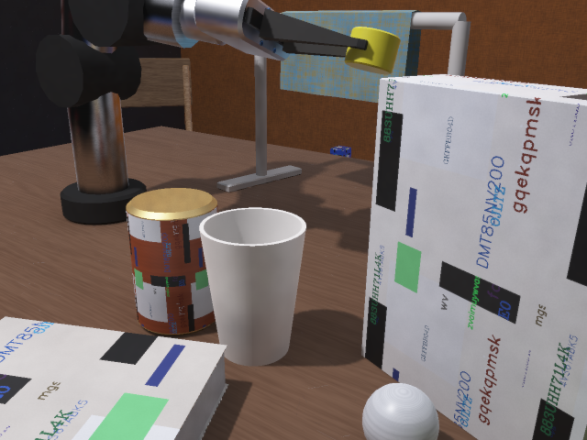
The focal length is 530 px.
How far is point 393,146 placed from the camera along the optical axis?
351 mm

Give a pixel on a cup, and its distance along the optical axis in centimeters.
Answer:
(253, 280), 37.4 centimeters

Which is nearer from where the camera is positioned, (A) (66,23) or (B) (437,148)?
(B) (437,148)

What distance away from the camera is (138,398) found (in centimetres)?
32.2

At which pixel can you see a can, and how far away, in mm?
(171, 260), 419 mm

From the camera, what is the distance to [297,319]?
0.47 m

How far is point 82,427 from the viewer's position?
29.8cm

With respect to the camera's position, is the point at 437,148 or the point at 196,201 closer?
the point at 437,148

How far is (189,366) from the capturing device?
352 millimetres

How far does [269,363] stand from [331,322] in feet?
0.27

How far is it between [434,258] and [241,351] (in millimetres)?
163

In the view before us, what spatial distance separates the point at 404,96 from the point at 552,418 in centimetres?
20.4

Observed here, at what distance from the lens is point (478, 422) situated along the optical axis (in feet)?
1.10

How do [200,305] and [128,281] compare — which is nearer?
[200,305]

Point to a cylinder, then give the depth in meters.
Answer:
[375,50], 0.460 meters

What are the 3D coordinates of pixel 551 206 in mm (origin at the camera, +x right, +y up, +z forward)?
(130, 7, 268)

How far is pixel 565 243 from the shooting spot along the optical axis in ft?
0.87

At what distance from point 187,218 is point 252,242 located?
5.9 centimetres

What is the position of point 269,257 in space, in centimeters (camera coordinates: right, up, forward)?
(-1.7, -2.6, 36.8)

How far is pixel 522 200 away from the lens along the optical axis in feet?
0.92
